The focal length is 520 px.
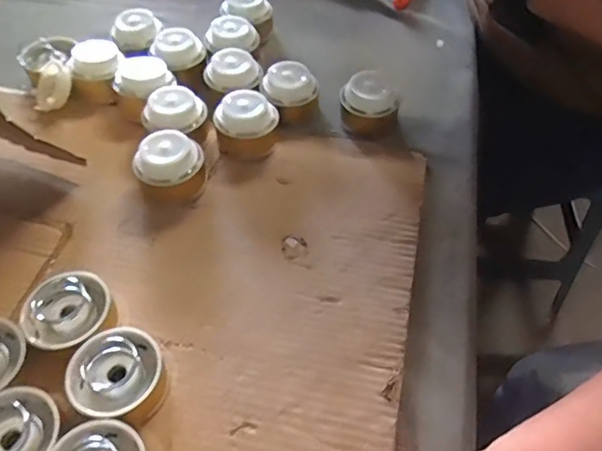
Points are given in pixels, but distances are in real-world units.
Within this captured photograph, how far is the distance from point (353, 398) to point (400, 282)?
115mm

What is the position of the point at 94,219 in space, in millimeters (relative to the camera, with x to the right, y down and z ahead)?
(-200, -5, 517)

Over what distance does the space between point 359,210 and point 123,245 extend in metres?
0.229

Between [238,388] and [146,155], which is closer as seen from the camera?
[238,388]

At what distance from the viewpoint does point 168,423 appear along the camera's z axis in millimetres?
401

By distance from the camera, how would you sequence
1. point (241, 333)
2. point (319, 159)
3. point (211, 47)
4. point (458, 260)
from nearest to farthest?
point (241, 333), point (458, 260), point (319, 159), point (211, 47)

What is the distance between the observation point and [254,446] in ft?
1.277

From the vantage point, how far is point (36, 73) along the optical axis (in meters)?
0.617

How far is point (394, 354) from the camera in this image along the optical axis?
1.409 ft

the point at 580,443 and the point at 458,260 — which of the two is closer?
the point at 580,443

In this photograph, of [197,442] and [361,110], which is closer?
[197,442]

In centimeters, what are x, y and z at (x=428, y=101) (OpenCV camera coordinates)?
(15.3, -14.8, 62.0)

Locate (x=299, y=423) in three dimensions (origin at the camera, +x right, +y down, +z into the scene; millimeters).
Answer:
(-1, 151, 398)

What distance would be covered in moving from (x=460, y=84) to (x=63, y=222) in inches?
18.27

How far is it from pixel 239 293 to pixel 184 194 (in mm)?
129

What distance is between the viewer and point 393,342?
1.426ft

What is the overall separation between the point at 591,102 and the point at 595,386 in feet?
1.219

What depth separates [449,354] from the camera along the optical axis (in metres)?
0.442

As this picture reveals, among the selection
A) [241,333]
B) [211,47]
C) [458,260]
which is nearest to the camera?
[241,333]

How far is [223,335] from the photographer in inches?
17.52

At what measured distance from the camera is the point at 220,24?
624 mm

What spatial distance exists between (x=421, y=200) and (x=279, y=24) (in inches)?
14.27

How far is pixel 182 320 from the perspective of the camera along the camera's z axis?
1.489 feet
